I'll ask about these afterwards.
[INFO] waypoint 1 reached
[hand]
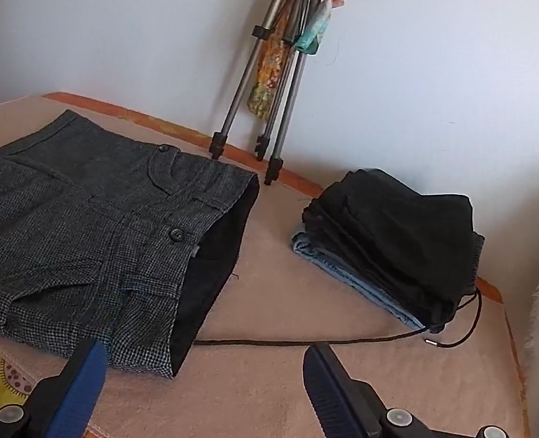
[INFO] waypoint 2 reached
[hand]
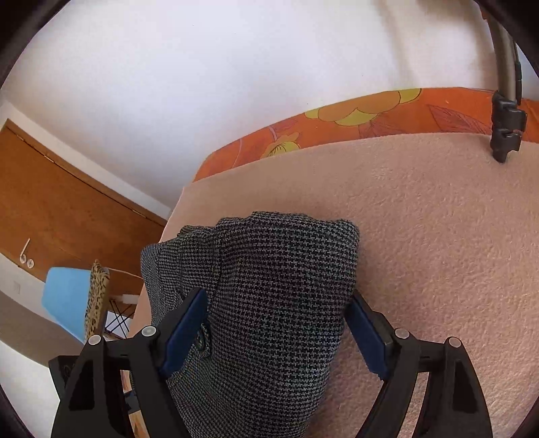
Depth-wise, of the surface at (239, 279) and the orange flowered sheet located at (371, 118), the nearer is the surface at (239, 279).
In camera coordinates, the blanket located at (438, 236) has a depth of 9cm.
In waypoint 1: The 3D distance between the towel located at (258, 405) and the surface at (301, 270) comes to 21cm.
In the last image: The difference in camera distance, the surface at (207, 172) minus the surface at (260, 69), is 21cm.
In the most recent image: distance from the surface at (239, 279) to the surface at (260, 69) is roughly 25cm
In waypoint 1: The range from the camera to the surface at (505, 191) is 62cm.
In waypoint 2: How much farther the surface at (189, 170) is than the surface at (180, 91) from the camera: 32cm.
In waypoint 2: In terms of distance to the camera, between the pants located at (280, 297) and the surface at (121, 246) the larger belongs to the surface at (121, 246).
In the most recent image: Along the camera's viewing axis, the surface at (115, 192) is 119cm out.
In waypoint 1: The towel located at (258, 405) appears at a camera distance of 28cm.
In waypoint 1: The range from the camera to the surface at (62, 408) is 7cm.
